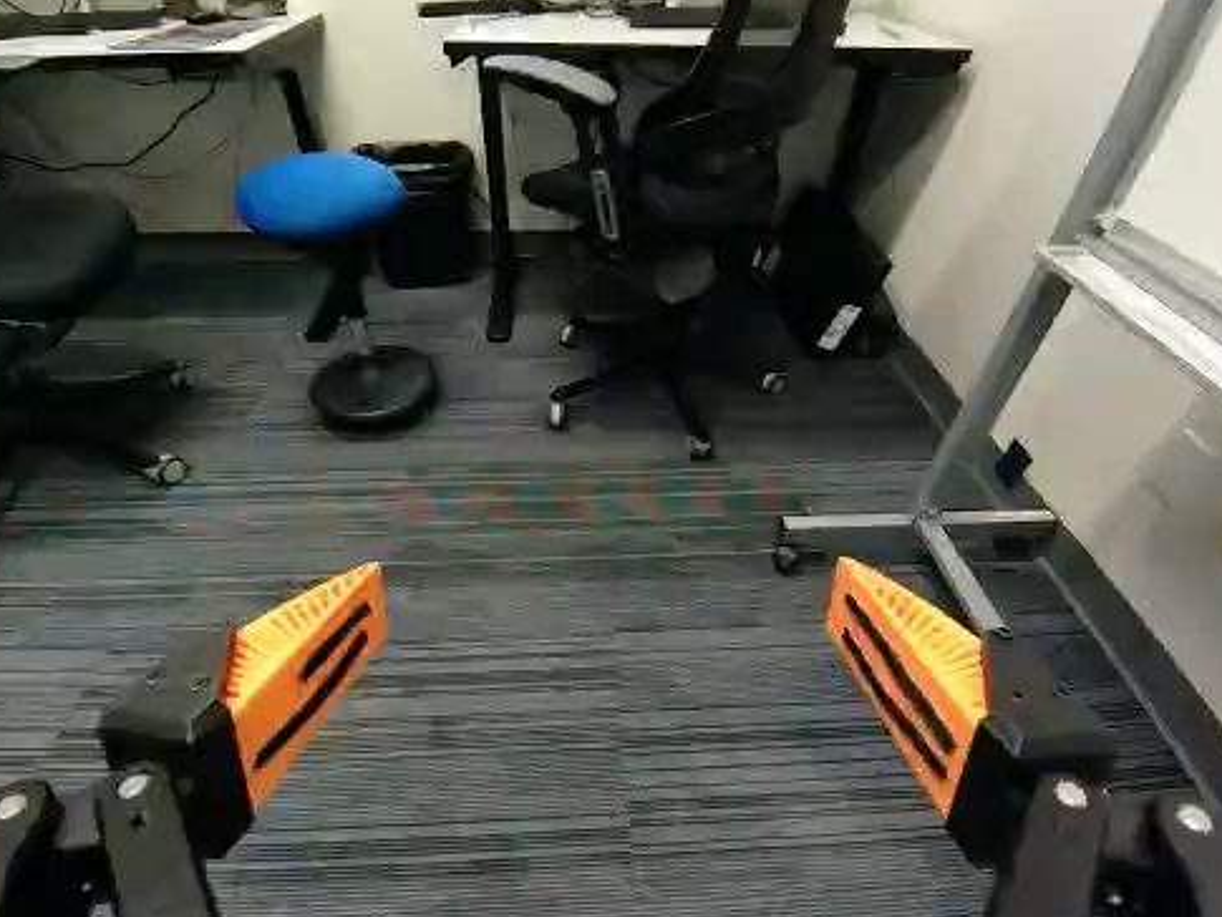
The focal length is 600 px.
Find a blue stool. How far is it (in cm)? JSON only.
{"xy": [321, 202], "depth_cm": 111.0}
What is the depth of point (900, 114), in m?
1.698
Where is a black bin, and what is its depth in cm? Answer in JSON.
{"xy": [427, 245], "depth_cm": 198.7}
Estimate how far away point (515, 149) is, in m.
2.027
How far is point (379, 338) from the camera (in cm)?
182.7
